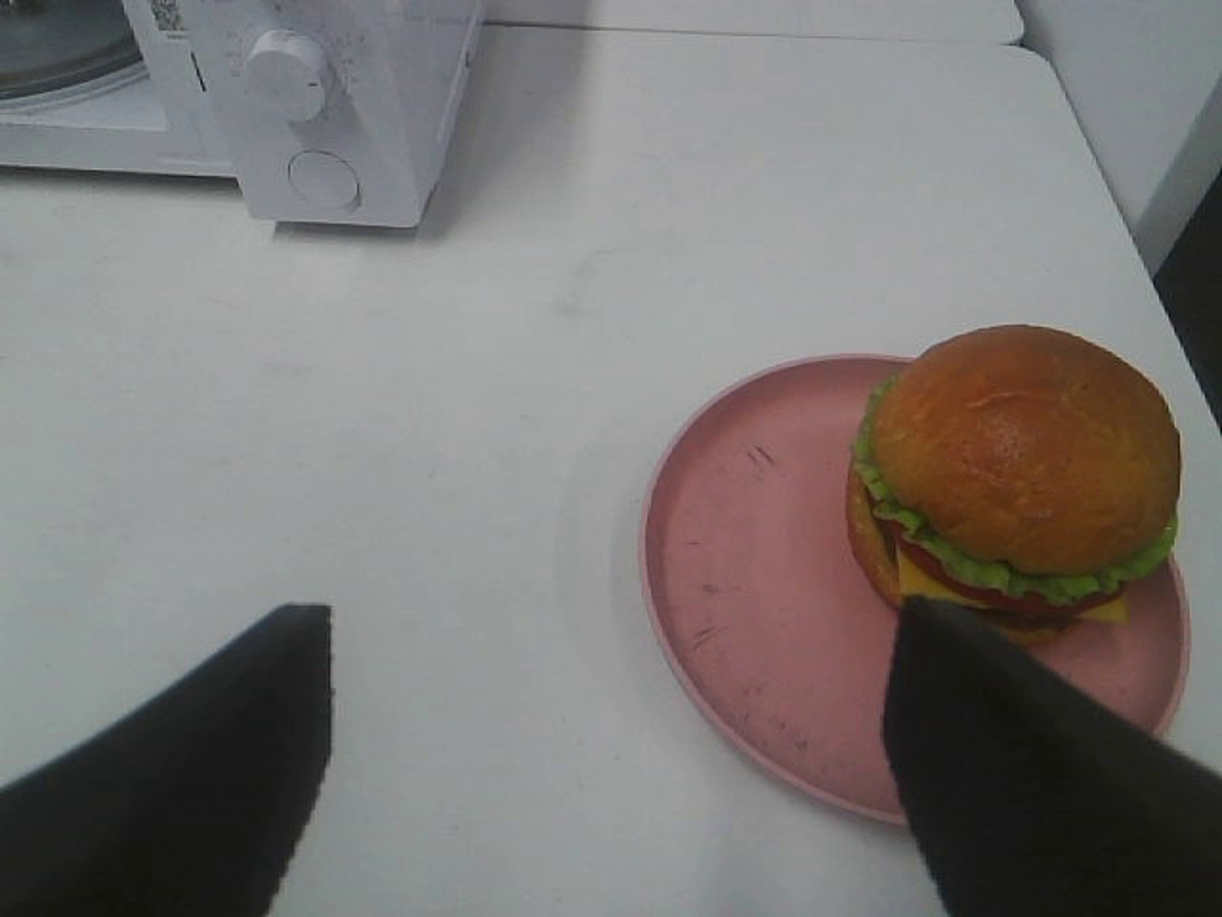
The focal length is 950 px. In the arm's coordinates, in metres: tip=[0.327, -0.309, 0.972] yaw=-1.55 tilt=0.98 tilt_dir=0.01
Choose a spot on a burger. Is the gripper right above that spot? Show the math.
Burger: pixel (1022, 469)
Where the gripper would land: below the image
Error right in the image ~ 0.140 m
Error up in the image ~ 0.123 m
Image right, in the arm's axes = (cos(yaw), sin(yaw)) = (cos(-1.55), sin(-1.55)) = (0.021, -1.000)
Image up, in the arm's axes = (-sin(yaw), cos(yaw)) = (1.000, 0.021)
Move = error right * image right + error up * image up = 0.140 * (0.021, -1.000) + 0.123 * (1.000, 0.021) = (0.126, -0.137) m
Goal = tip + move = (0.327, -0.309) + (0.126, -0.137) = (0.453, -0.446) m
Distance to move = sqrt(0.126**2 + (-0.137)**2) = 0.186 m
Lined up (within 0.02 m)? 0.186 >= 0.02, so no
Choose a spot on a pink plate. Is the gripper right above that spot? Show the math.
Pink plate: pixel (747, 574)
Where the gripper would land: below the image
Error right in the image ~ 0.065 m
Error up in the image ~ 0.132 m
Image right, in the arm's axes = (cos(yaw), sin(yaw)) = (cos(-1.55), sin(-1.55)) = (0.021, -1.000)
Image up, in the arm's axes = (-sin(yaw), cos(yaw)) = (1.000, 0.021)
Move = error right * image right + error up * image up = 0.065 * (0.021, -1.000) + 0.132 * (1.000, 0.021) = (0.133, -0.062) m
Goal = tip + move = (0.327, -0.309) + (0.133, -0.062) = (0.460, -0.371) m
Distance to move = sqrt(0.133**2 + (-0.062)**2) = 0.147 m
Lined up (within 0.02 m)? 0.147 >= 0.02, so no
